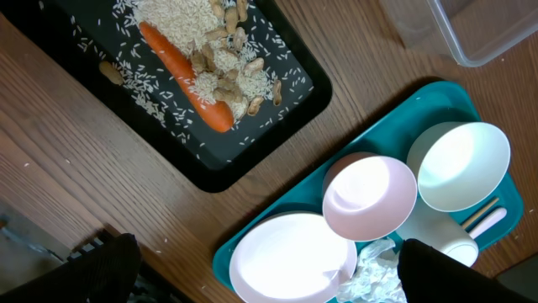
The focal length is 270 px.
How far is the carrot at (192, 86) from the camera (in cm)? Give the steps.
Real size ≈ 13.3 cm
Endpoints: (140, 27), (229, 128)
Apparent size = √((229 − 140)² + (128 − 27)²) = 135 px
Depth = focal length × real size / apparent size = 270 × 13.3 / 135 = 26.6 cm
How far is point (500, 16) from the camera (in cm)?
26.8
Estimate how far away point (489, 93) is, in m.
0.35
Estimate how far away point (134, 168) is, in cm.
33.4
